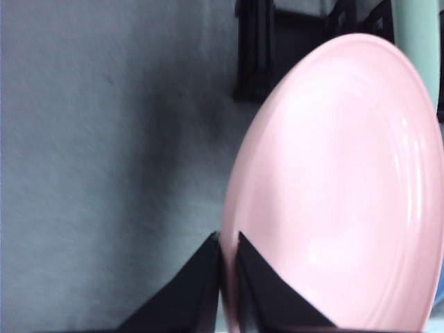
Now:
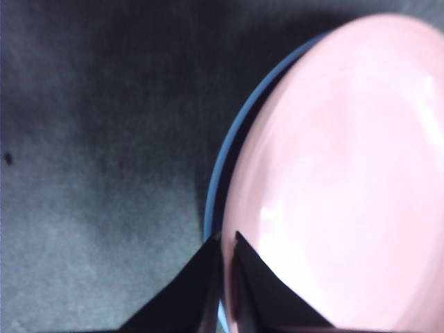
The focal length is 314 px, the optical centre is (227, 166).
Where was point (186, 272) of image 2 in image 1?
on the gripper
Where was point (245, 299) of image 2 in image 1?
on the gripper
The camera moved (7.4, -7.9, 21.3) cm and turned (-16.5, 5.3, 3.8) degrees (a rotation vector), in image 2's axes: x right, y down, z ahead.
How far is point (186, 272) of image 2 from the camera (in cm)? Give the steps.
Match in image 1: it moves with the camera, so can't triangulate
Estimated depth: about 9.1 cm
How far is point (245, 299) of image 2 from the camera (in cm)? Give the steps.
Match in image 1: it moves with the camera, so can't triangulate
Estimated depth: about 8.7 cm
